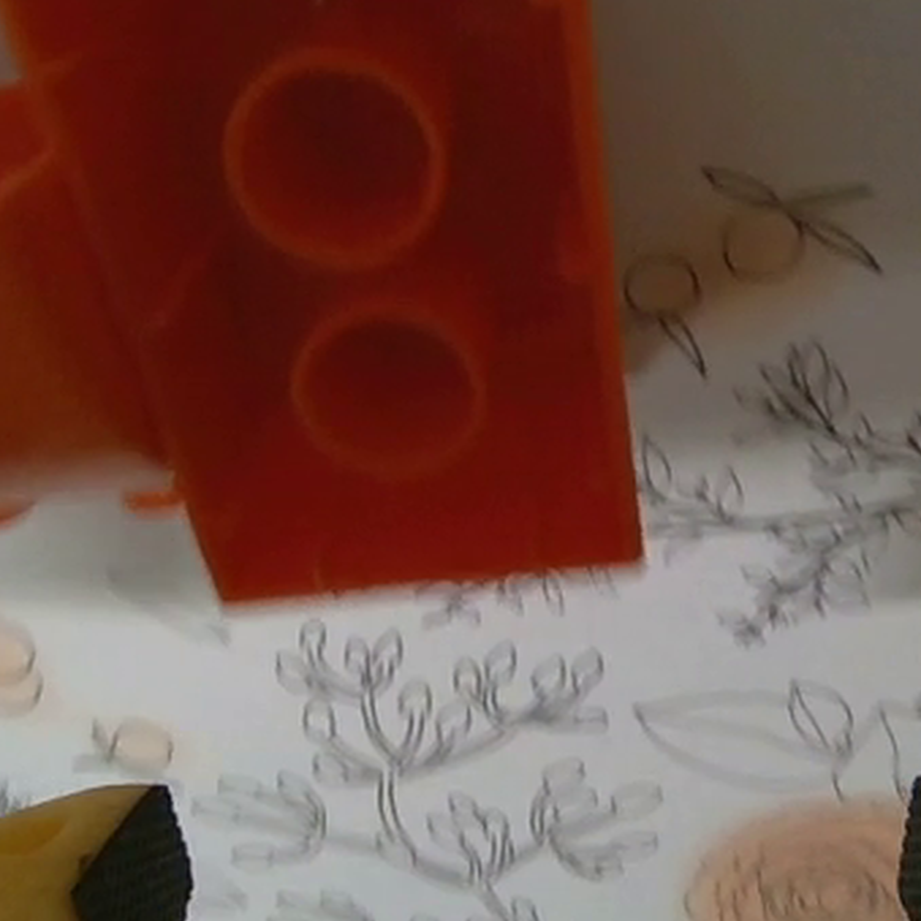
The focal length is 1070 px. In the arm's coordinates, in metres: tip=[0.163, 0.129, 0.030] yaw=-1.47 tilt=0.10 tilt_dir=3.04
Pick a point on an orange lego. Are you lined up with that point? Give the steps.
Orange lego: at (368, 406)
Going straight down, the gripper lands at: (548, 651)
Gap right in the image: about -0.013 m
Gap up in the image: about 0.042 m
Image right, in the arm's axes = (cos(yaw), sin(yaw)) = (cos(-1.47), sin(-1.47)) = (0.101, -0.995)
Image up, in the arm's axes = (-sin(yaw), cos(yaw)) = (0.995, 0.101)
Move = gap right * image right + gap up * image up = -0.013 * (0.101, -0.995) + 0.042 * (0.995, 0.101) = (0.040, 0.017) m
Goal = tip + move = (0.163, 0.129) + (0.040, 0.017) = (0.203, 0.146) m
Distance to move = sqrt(0.040^2 + 0.017^2) = 0.043 m
Lined up (within 0.02 m)? 0.043 >= 0.02, so no
